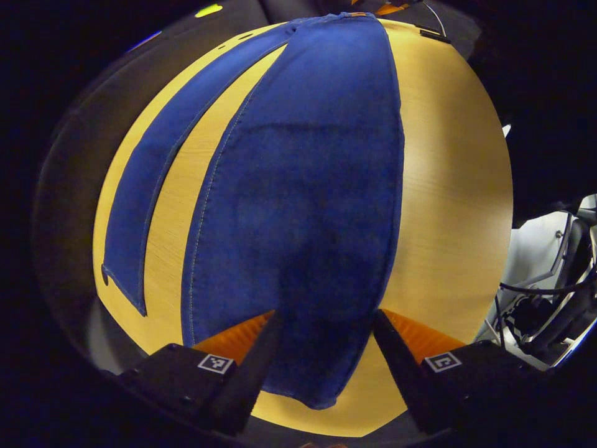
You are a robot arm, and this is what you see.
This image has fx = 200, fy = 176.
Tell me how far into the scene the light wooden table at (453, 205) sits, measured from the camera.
12.6 centimetres
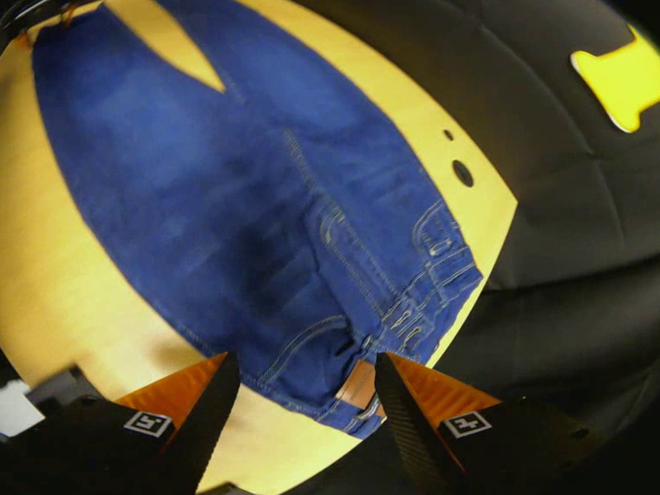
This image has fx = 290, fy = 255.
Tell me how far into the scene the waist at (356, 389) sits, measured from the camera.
19.5 centimetres
